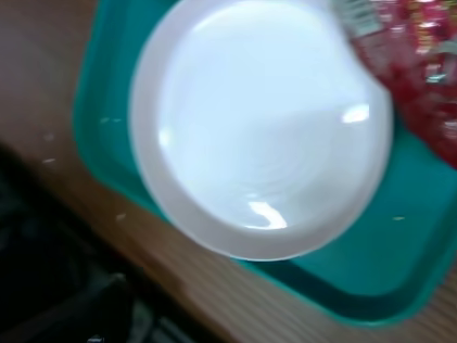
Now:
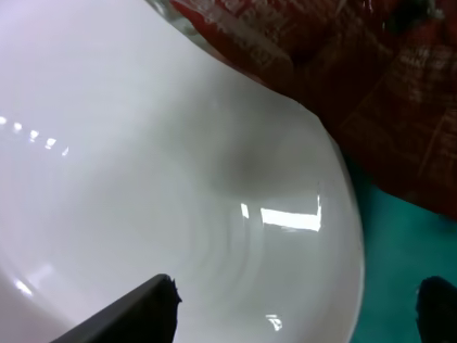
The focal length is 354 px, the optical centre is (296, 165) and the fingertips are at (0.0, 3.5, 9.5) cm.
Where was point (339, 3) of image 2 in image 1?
[412, 64]
